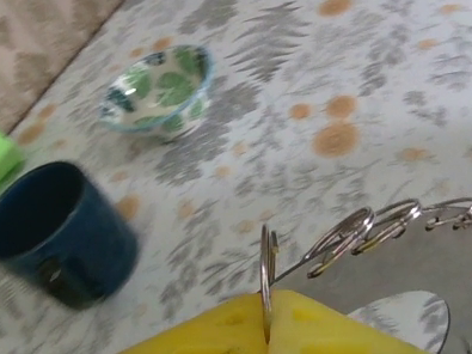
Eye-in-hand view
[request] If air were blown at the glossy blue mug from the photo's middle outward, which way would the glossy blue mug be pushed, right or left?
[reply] left
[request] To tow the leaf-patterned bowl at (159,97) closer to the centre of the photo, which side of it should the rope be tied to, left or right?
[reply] right
